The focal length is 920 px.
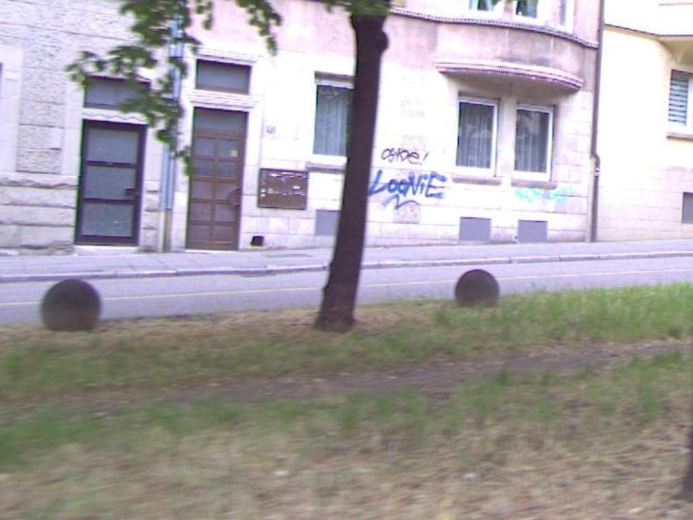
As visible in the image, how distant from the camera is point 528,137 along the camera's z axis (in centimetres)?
2115

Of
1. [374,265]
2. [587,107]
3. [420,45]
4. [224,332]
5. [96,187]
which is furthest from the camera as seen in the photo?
[587,107]

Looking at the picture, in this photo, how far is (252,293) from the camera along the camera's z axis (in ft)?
38.4

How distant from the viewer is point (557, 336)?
760 centimetres

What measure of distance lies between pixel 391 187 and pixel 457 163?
1.72 m

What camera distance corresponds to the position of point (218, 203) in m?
18.5

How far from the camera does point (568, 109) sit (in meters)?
20.8

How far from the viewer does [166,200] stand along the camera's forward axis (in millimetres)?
17964

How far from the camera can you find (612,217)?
21408 millimetres

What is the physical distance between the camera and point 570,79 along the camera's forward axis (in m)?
20.5

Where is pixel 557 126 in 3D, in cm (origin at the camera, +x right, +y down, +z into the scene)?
(485, -294, 2068)

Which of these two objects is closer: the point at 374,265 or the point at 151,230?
the point at 374,265

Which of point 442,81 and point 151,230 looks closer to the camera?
point 151,230

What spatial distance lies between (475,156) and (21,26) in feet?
30.6

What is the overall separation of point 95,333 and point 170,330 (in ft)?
2.10

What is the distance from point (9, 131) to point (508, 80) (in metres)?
9.81

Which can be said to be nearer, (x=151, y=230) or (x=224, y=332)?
(x=224, y=332)

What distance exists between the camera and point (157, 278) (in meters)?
13.8

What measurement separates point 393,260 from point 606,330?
8.89 m

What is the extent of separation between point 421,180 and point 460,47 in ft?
9.36

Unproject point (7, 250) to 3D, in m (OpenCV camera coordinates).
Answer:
(-5.52, -0.21, 16.98)

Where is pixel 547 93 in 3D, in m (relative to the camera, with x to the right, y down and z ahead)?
(4.58, -3.64, 20.52)

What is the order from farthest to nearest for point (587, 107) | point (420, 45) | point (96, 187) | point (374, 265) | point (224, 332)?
1. point (587, 107)
2. point (420, 45)
3. point (96, 187)
4. point (374, 265)
5. point (224, 332)
